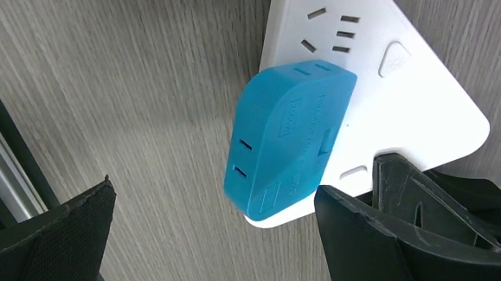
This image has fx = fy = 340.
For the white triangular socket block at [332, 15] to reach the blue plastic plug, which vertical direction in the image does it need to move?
down
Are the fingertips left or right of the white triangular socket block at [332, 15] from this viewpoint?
left
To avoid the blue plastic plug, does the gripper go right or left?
left
